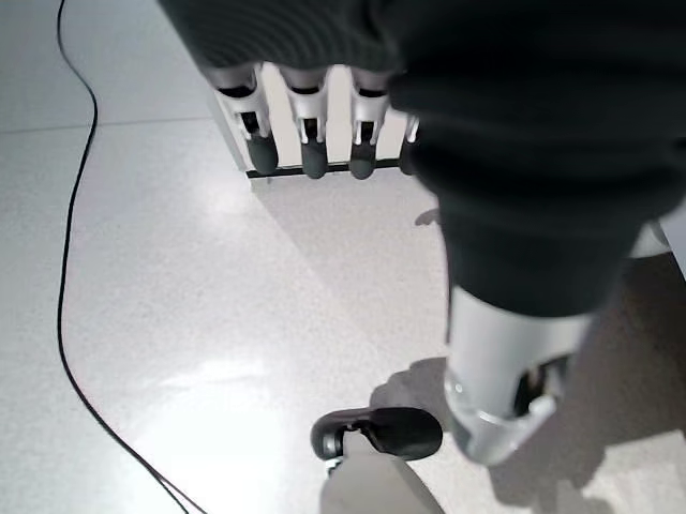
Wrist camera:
**What distance is the spot at <360, 357> from the camera at? Round it. Don't use digits.**
nineteen inches

**Which is farther from the spot the photo was taken from, the spot at <234, 405> or the spot at <386, 241>?**
the spot at <386, 241>

**Say whether the spot at <314, 378> is located less than 10 inches from the camera that shot this. True or false?**
false

**From the camera, how far is the spot at <151, 359>? Round it. Don't use digits.**
twenty inches

**Range to the spot at <612, 374>? Round it. Don't use digits.**
eighteen inches

**How far away does the spot at <616, 321> sit from the point where this was shot? Round it. Don't use digits.**
nineteen inches

**how far between the spot at <151, 359> and the spot at <314, 378>
Round it. Don't use digits.**
ten inches

